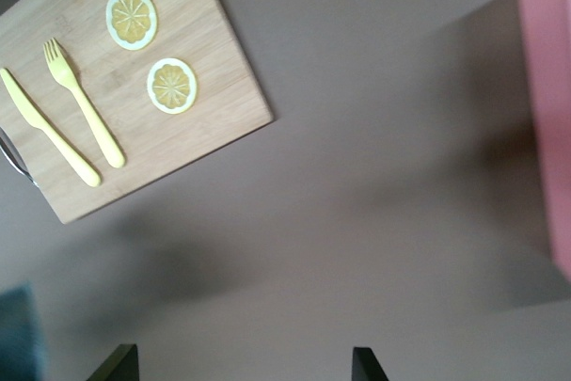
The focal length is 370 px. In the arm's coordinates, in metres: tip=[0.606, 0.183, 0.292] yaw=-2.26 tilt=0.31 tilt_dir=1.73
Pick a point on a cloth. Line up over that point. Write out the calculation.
Cloth: pixel (2, 352)
Where the gripper would land: (312, 187)
Gap right in the image ≈ -0.216 m
Gap up in the image ≈ -0.077 m
Image right, in the arm's axes = (cos(yaw), sin(yaw)) = (cos(-2.26), sin(-2.26)) = (-0.636, -0.772)
Image up, in the arm's axes = (-sin(yaw), cos(yaw)) = (0.772, -0.636)
Move = gap right × image right + gap up × image up = -0.216 × (-0.636, -0.772) + (-0.077) × (0.772, -0.636) = (0.078, 0.216) m
Target = tip + move = (0.606, 0.183) + (0.078, 0.216) = (0.684, 0.399) m
Distance to move = √(0.078² + 0.216²) = 0.230 m
Lined up to begin with (within 0.02 m)? 0.230 ≥ 0.02, so no
